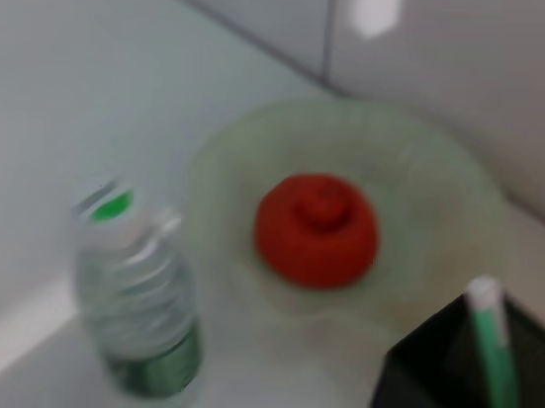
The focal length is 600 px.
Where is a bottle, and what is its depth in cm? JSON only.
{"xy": [141, 314], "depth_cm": 28.2}
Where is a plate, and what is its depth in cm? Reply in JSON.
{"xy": [446, 165], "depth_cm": 44.4}
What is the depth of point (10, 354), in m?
0.392
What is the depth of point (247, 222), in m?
0.452
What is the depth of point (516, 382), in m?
0.295
